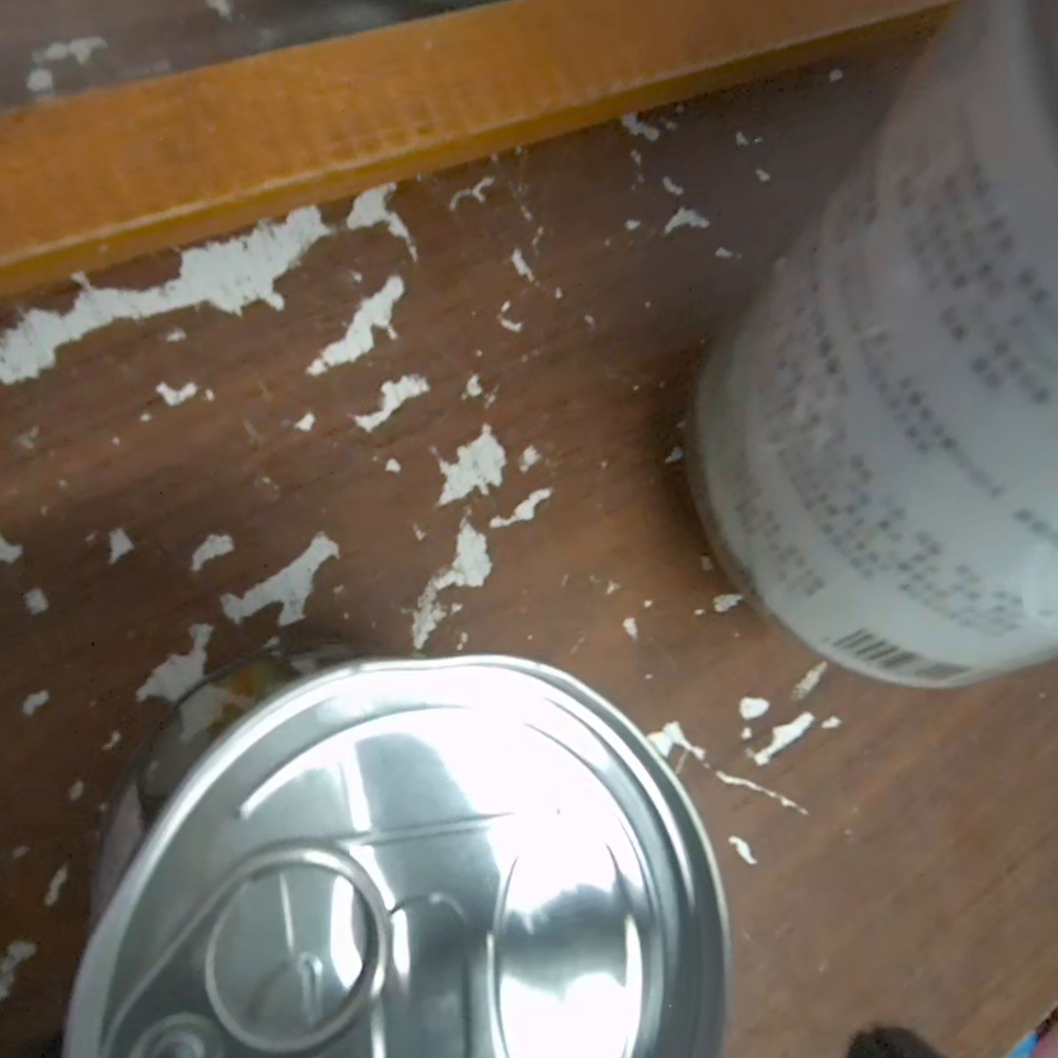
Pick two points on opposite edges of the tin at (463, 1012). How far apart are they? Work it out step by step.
Actual size ≈ 7.2 cm
Opposite edges: (72, 998), (724, 1022)
Apparent size = √((724 − 72)² + (1022 − 998)²) = 652 px
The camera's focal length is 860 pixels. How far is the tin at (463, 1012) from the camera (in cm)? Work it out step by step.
Distance from the camera = focal length × actual size ÷ apparent size = 860 × 7.2 ÷ 652 = 9.5 cm
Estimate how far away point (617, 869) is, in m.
0.099
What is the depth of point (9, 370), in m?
0.134
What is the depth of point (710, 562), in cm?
18.1
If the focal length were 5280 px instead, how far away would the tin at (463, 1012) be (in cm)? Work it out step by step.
Distance from the camera = focal length × actual size ÷ apparent size = 5280 × 7.2 ÷ 652 = 58.3 cm
